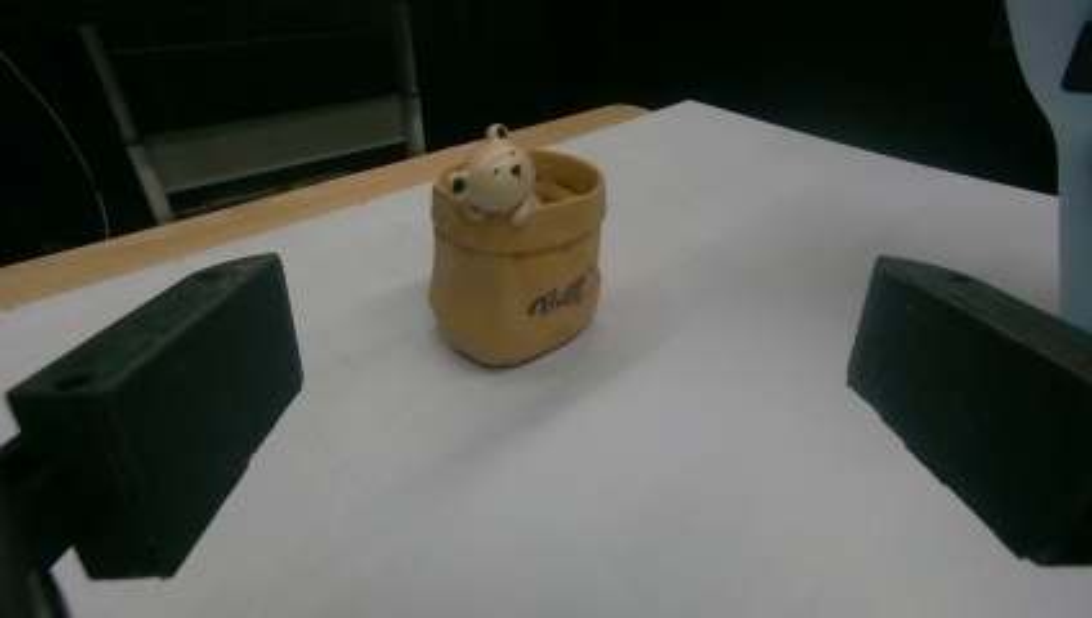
I'm curious how wide the pot @ [516, 271] is. I need it in centimeters. A rough figure will do. Digits only.
=> 7
